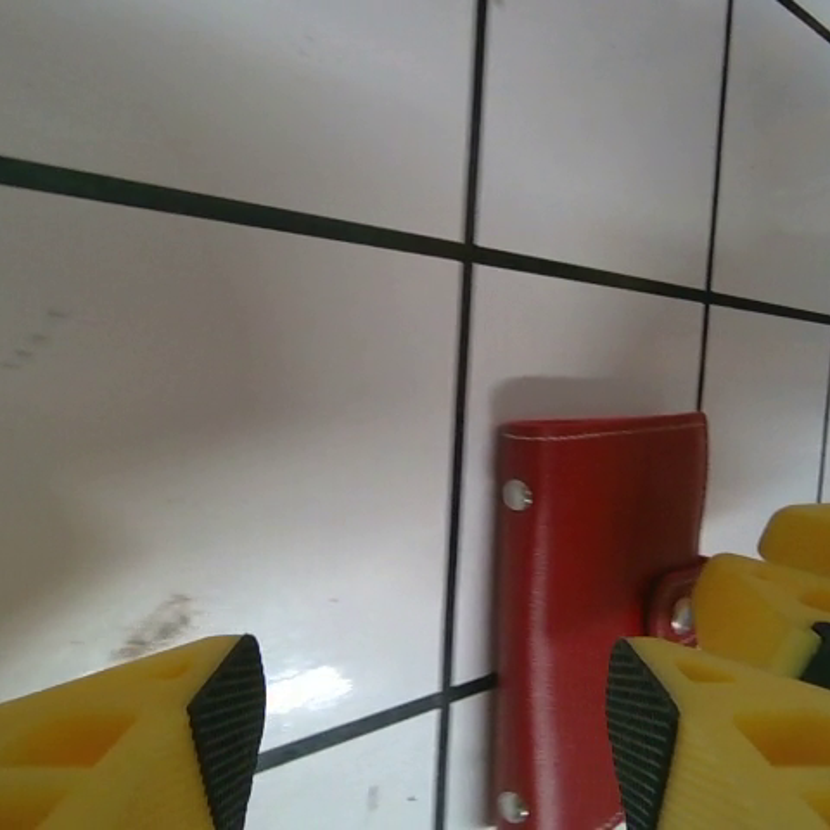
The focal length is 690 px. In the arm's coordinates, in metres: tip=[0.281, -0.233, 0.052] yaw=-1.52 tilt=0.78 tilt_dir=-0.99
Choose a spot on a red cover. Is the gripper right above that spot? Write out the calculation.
Red cover: pixel (599, 552)
Going straight down, the gripper lands at: (280, 585)
Offset right in the image ~ 0.075 m
Offset up in the image ~ -0.005 m (as if seen from straight overhead; perspective puts the point's pixel above the landing spot)
Image right, in the arm's axes = (cos(yaw), sin(yaw)) = (cos(-1.52), sin(-1.52)) = (0.051, -0.999)
Image up, in the arm's axes = (-sin(yaw), cos(yaw)) = (0.999, 0.051)
Move = offset right * image right + offset up * image up = 0.075 * (0.051, -0.999) + (-0.005) * (0.999, 0.051) = (-0.001, -0.075) m
Target = tip + move = (0.281, -0.233) + (-0.001, -0.075) = (0.280, -0.308) m
Distance to move = sqrt((-0.001)**2 + (-0.075)**2) = 0.075 m
Lined up (within 0.02 m)? 0.075 >= 0.02, so no
